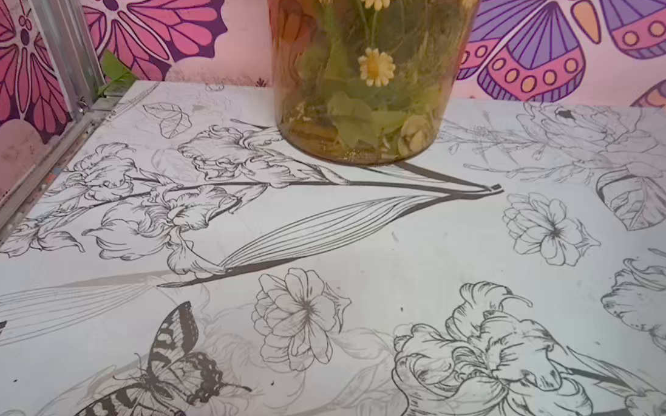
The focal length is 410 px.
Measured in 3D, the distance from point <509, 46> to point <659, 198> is seven inches.
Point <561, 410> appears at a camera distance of eight inches.
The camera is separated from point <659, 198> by thirteen inches.
